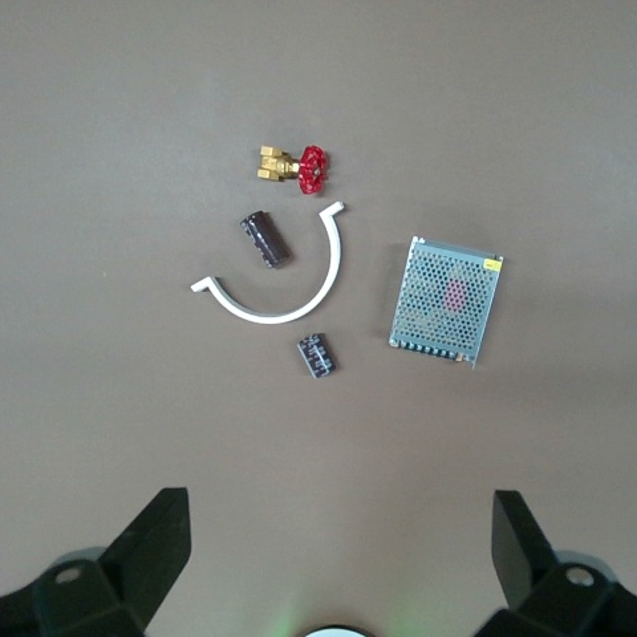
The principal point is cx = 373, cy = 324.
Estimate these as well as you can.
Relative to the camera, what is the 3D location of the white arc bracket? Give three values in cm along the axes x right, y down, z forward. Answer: [-19.0, -4.5, 59.0]
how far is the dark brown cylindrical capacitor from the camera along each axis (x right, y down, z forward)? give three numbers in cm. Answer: [-12.8, -10.9, 57.3]
